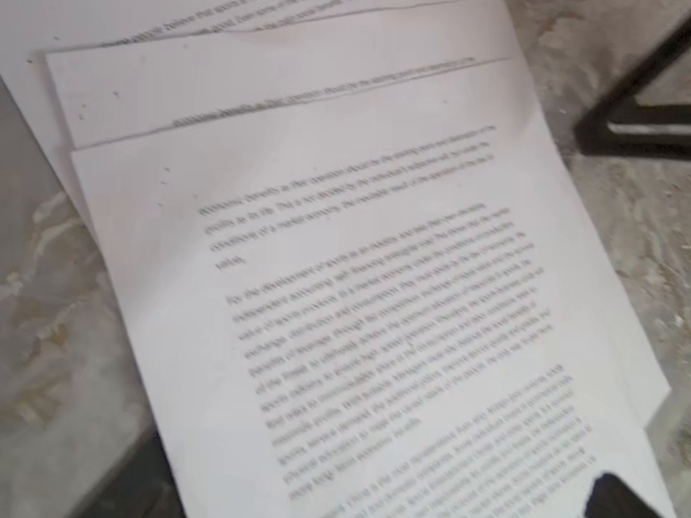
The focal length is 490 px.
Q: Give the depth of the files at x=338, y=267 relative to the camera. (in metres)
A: 0.205 metres
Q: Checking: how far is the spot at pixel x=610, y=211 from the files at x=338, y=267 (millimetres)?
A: 163 millimetres
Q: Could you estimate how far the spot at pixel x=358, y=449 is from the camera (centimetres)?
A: 20.1 centimetres
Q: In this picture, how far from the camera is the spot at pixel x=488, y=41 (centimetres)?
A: 24.3 centimetres
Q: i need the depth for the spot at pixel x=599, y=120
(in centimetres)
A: 20.8 centimetres
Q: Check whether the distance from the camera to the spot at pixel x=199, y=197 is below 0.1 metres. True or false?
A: false
